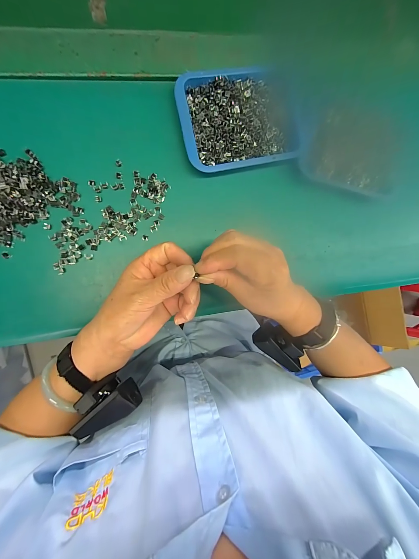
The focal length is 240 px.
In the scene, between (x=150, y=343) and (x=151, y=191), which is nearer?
(x=151, y=191)

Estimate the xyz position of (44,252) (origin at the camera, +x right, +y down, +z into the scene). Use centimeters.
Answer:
(-19.6, -3.2, 27.9)

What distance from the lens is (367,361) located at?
0.944ft

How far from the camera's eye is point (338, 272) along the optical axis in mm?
346

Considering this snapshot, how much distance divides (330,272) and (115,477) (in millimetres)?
340

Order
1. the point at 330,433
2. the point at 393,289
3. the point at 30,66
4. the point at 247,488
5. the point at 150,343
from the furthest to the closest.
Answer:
1. the point at 393,289
2. the point at 150,343
3. the point at 30,66
4. the point at 330,433
5. the point at 247,488

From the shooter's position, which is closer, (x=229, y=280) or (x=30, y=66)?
(x=229, y=280)

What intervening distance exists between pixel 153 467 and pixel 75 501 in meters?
0.07

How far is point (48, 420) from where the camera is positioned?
9.47 inches

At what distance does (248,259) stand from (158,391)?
0.591 feet

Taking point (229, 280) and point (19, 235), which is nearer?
point (229, 280)

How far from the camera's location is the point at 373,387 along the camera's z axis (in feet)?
0.87

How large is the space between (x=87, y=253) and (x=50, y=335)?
0.362 feet

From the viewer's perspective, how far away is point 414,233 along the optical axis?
368 mm

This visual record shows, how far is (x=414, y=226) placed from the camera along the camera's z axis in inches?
14.58

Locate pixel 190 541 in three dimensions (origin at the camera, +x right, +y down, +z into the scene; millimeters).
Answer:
(-10, 136, 122)

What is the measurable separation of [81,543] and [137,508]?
0.04 metres

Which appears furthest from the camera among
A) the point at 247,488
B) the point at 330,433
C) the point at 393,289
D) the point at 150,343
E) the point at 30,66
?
the point at 393,289

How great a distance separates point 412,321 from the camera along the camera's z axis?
1229 mm

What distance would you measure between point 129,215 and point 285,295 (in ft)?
0.68

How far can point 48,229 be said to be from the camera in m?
0.28

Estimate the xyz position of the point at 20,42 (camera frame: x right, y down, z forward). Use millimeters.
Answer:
(-211, -264, 263)

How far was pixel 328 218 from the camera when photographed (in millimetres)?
335
